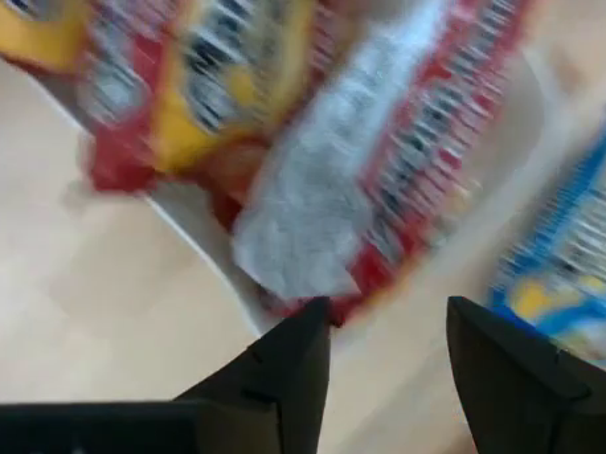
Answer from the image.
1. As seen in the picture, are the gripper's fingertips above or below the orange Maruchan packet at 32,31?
Below.
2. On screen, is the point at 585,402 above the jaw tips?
No.
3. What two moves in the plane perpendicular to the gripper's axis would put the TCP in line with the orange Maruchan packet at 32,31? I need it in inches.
3.9 in to the left and 2.8 in up.
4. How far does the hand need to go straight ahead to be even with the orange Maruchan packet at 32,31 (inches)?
1.3 in.
